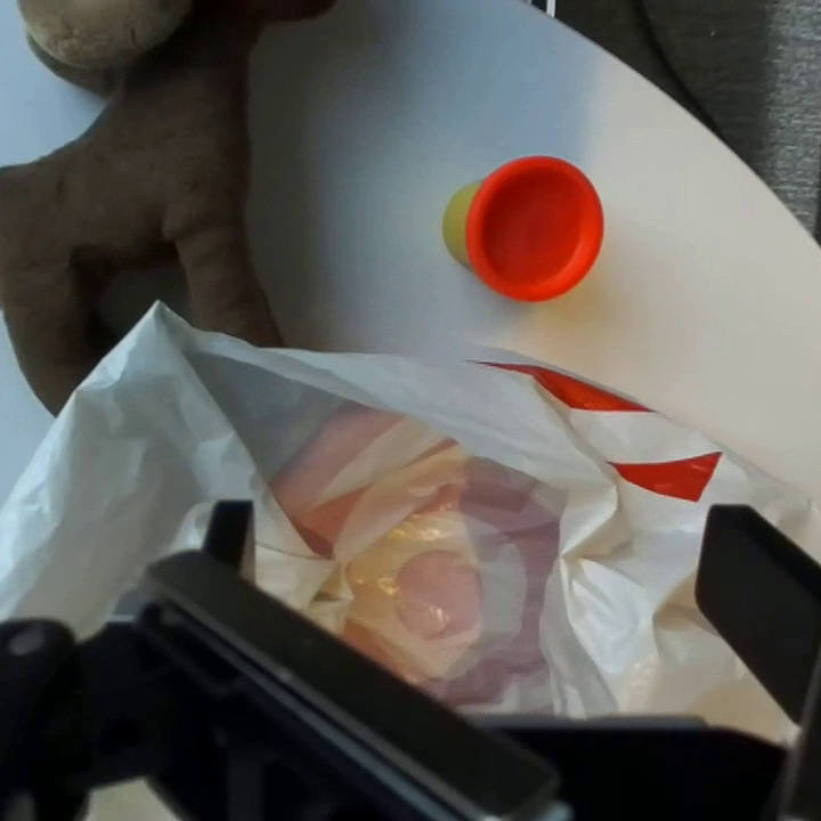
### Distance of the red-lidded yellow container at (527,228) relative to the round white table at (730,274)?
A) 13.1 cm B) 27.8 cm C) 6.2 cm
A) 13.1 cm

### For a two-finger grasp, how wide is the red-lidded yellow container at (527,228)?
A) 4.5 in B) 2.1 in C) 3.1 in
B) 2.1 in

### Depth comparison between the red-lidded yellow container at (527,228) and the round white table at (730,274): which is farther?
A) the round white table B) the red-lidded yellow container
A) the round white table

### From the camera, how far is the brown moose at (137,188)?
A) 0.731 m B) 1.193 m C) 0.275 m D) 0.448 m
C) 0.275 m

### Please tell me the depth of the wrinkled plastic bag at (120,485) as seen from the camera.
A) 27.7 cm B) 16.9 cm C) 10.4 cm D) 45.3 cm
A) 27.7 cm

